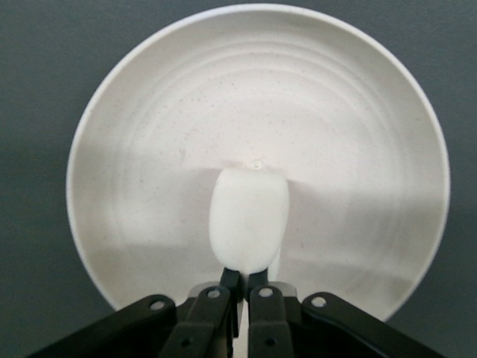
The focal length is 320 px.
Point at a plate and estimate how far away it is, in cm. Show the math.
Location: (280, 88)
Endpoints: (71, 151), (448, 166)
Span in pixels = sqrt((448 - 71)**2 + (166 - 151)**2) = 377 px
Actual span ~ 19.4 cm
Distance from the camera = focal length * actual span / span in pixels = 320 * 19.4 / 377 = 16.5 cm
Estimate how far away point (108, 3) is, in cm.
17.0
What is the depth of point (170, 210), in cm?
18.7
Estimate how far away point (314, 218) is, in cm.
19.5
